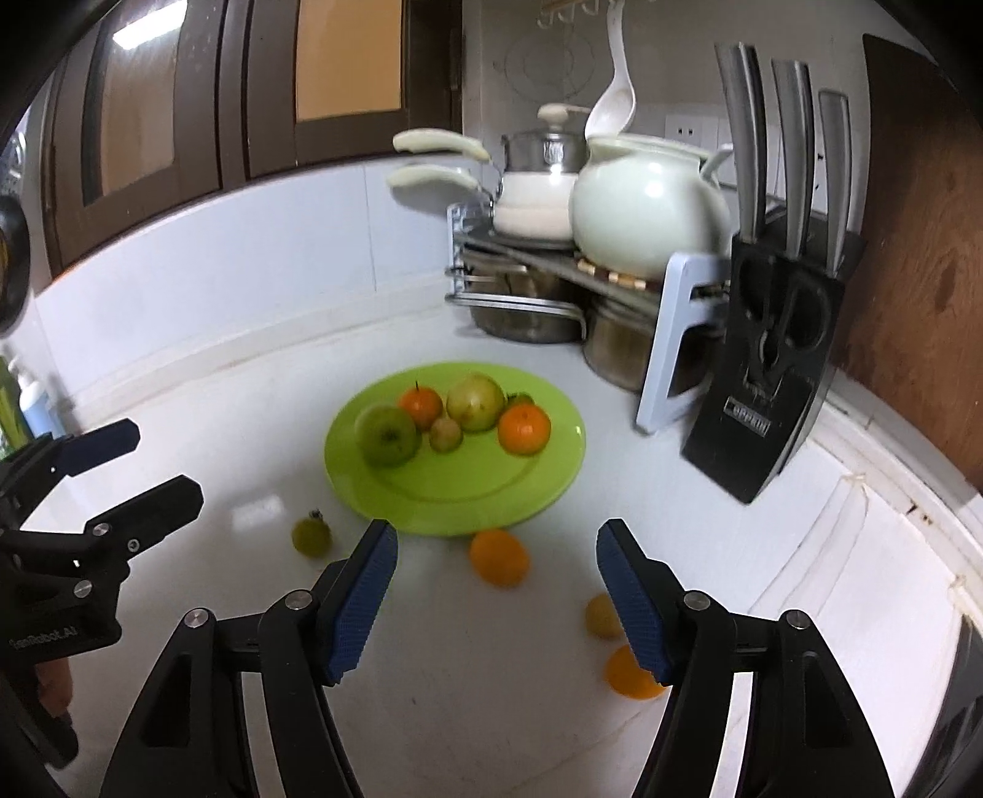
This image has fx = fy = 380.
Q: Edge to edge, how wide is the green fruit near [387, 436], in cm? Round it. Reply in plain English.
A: Side to side, the width of the green fruit near [387, 436] is about 5 cm.
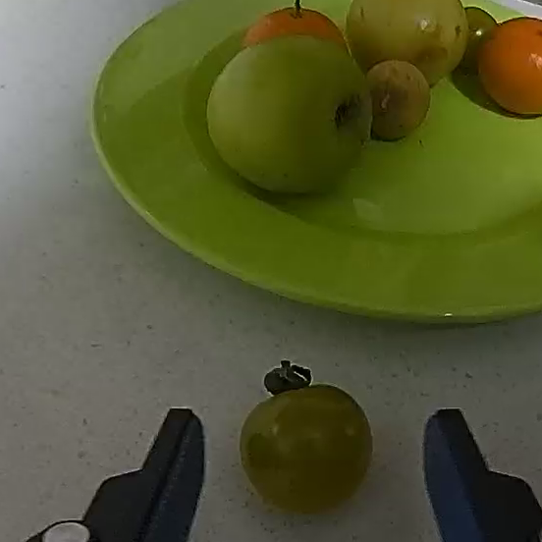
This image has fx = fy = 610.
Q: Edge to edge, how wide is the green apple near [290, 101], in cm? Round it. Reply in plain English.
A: Side to side, the width of the green apple near [290, 101] is about 5 cm.
